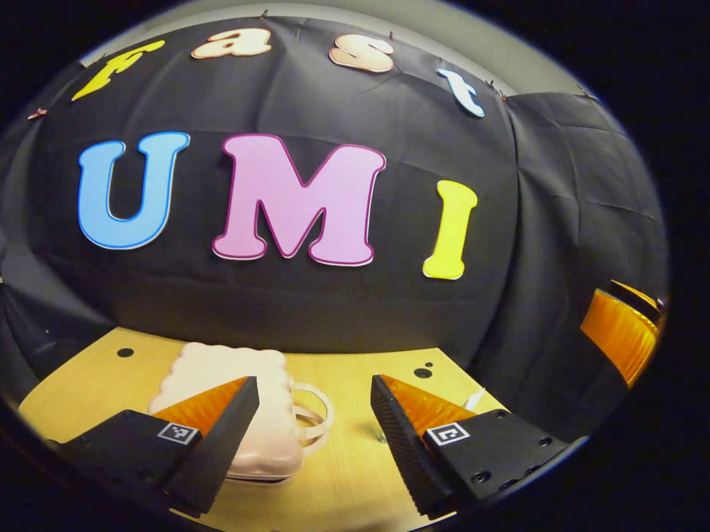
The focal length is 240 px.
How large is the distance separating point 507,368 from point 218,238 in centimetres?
102.6

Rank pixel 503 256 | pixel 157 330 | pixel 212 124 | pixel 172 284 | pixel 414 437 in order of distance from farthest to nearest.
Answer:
pixel 503 256, pixel 157 330, pixel 172 284, pixel 212 124, pixel 414 437

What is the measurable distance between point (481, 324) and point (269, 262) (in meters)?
0.79

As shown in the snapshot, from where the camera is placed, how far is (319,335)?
62.9cm

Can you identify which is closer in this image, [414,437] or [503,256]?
[414,437]

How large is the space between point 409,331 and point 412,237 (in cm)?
33.4

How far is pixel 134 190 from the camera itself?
1.089 ft

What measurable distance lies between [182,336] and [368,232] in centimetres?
61.8

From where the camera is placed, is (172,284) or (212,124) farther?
(172,284)

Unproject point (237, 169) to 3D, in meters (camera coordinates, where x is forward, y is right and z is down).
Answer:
(0.412, -0.233, -0.229)

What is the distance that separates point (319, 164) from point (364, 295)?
0.37m

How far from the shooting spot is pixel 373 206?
0.53 meters

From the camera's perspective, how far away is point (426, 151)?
55.3cm

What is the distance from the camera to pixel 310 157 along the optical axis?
0.46 metres

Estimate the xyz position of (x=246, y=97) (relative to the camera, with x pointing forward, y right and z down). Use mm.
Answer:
(371, -225, -443)

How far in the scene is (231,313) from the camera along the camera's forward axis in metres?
0.53

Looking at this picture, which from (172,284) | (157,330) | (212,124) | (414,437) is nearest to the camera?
(414,437)

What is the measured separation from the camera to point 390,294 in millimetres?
626

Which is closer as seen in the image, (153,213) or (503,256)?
(153,213)

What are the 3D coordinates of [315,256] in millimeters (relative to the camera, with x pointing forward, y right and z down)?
(521, -86, -25)

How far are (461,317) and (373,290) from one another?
15.06 inches

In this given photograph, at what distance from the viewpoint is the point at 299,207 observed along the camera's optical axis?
1.561 feet

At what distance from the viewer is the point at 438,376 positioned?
610mm
